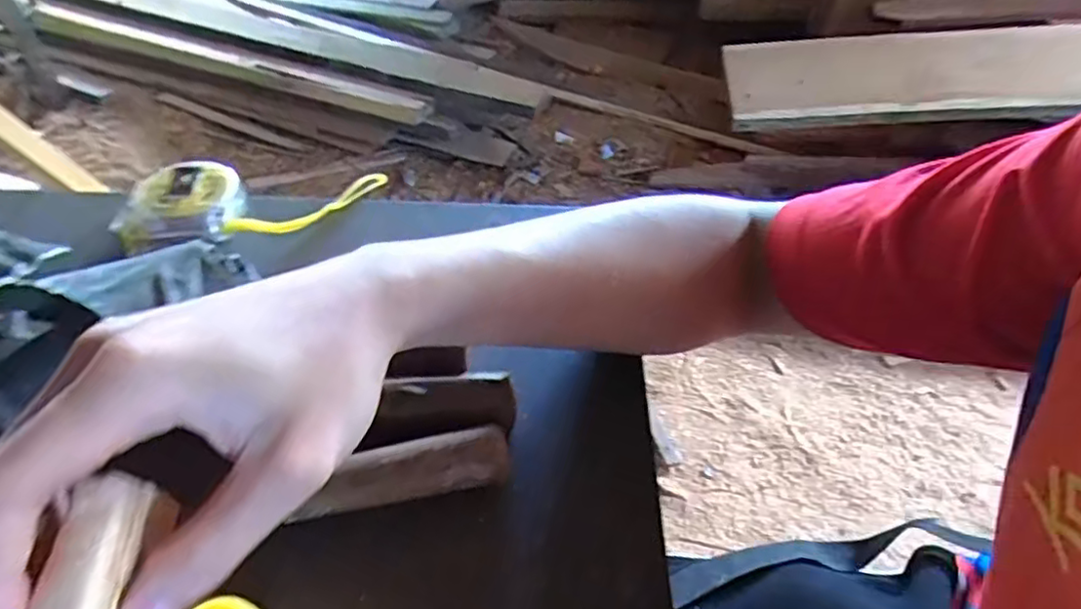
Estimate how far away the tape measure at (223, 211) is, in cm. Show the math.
Edges: (114, 216), (388, 178)
Real size ≈ 19.1 cm
Size in pixels = sqrt((388 - 114)^2 + (216 - 178)^2) = 277 px
Focal length ≈ 640 px
Depth = focal length * real size / size in pixels = 640 * 19.1 / 277 = 44.1 cm
